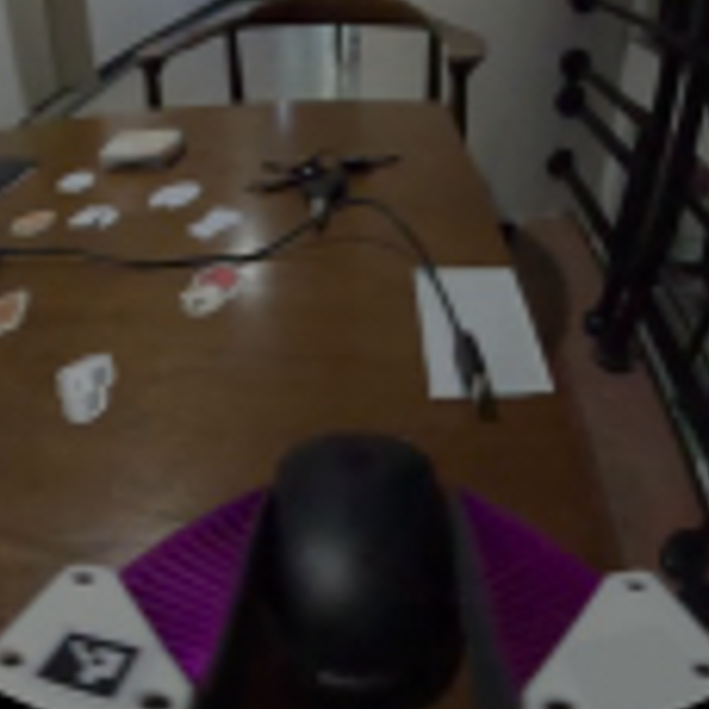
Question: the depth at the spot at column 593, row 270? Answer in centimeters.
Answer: 135.7

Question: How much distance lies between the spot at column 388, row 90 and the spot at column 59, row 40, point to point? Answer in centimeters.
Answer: 278.9

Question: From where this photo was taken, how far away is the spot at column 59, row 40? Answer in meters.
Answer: 2.829

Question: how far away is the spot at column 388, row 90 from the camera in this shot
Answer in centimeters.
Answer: 155.5

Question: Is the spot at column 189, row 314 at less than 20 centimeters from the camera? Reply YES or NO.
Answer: NO

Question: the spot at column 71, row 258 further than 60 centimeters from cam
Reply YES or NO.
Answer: NO

